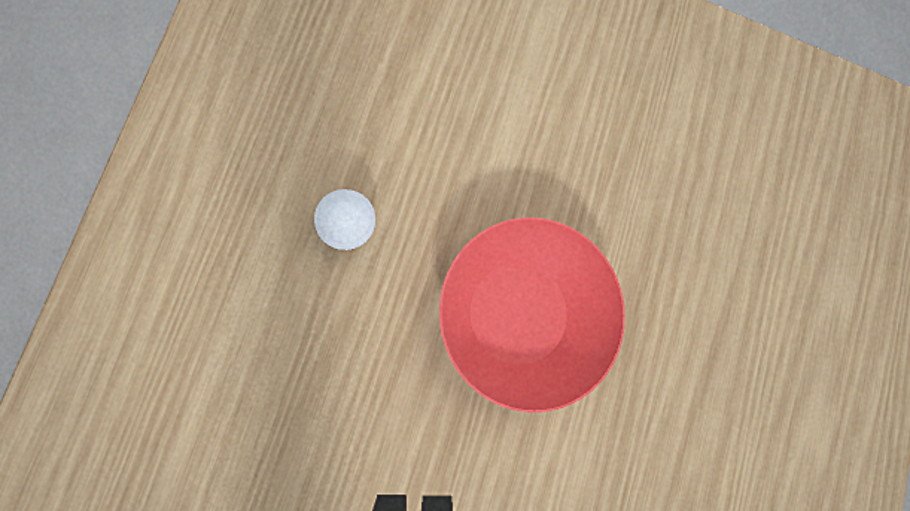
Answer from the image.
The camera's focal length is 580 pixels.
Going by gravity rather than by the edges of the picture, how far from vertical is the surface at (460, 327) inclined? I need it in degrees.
43°.

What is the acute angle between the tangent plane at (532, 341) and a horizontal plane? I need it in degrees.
0°.

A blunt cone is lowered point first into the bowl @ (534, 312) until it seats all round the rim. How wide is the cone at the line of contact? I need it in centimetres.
12.2 cm.

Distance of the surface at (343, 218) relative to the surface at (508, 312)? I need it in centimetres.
13.3 cm.

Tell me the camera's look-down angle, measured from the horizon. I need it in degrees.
77°.

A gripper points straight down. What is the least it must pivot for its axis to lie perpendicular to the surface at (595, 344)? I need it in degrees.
52°.

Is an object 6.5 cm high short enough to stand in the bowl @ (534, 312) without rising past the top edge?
No.

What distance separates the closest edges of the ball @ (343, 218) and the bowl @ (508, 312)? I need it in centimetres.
5.7 cm.

